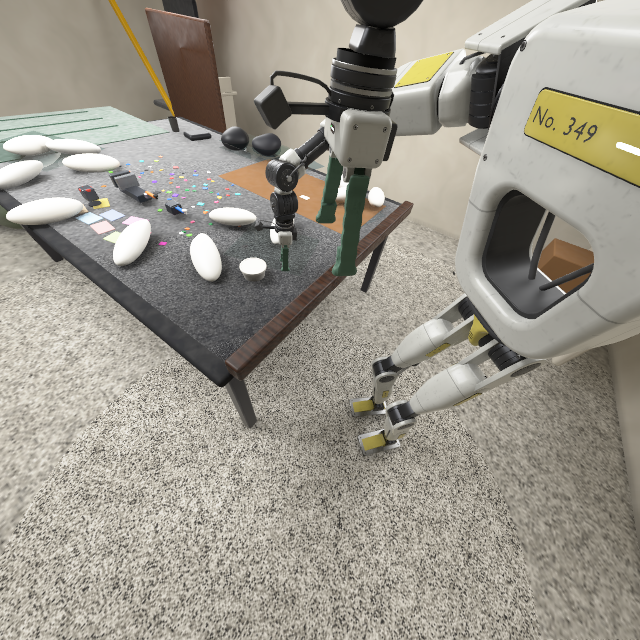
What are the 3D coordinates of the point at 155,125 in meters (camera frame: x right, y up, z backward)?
(-1.364, 1.613, -1.993)

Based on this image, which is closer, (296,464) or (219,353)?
(219,353)

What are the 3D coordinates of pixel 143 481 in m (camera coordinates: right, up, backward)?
(-0.838, -0.767, -1.141)

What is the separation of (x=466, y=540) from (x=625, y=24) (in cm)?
165.6

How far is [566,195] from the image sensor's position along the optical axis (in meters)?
0.360

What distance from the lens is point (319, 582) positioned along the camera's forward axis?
997 mm

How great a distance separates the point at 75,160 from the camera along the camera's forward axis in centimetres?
133.0

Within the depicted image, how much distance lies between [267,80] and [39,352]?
3.679 m

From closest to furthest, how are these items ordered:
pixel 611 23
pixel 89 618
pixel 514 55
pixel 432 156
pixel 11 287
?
pixel 611 23
pixel 514 55
pixel 89 618
pixel 11 287
pixel 432 156

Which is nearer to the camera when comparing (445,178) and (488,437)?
(488,437)

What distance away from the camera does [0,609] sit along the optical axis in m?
0.871

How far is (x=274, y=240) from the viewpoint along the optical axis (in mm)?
1112

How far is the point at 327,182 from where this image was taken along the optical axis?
1.171 ft

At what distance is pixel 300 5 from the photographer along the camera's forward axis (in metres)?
2.380

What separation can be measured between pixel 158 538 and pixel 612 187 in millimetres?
1693

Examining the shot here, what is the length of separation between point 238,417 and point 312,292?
3.009 ft

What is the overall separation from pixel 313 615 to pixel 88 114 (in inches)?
140.11

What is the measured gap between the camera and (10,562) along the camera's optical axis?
3.092 ft

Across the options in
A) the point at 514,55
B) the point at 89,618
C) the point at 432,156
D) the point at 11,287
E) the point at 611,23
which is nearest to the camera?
the point at 611,23

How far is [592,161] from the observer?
12.50 inches

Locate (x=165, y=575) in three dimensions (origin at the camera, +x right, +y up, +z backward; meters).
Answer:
(-0.620, -1.025, -0.964)

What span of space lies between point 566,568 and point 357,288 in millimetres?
1935

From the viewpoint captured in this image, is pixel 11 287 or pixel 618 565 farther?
pixel 11 287
